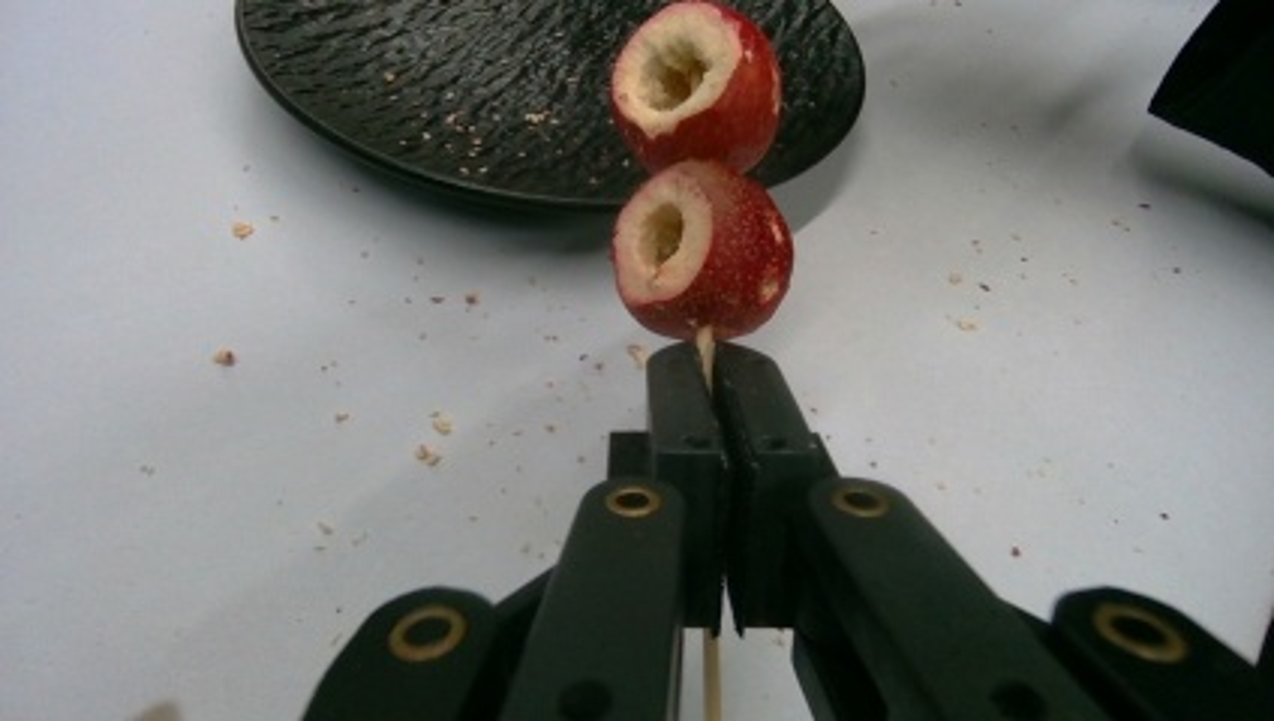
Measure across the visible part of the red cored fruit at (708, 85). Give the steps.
Actual size ~ 2.7 cm
Opposite edges: (611, 85), (779, 85)
Size in pixels = 779 - 611 = 168 px
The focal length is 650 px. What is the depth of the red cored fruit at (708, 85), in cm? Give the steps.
Distance from the camera = focal length * actual size / size in pixels = 650 * 2.7 / 168 = 10.4 cm
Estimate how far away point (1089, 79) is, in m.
0.30
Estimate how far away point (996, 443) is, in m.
0.17
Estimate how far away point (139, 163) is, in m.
0.18
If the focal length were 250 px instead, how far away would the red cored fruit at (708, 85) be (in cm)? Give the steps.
Distance from the camera = focal length * actual size / size in pixels = 250 * 2.7 / 168 = 4.0 cm
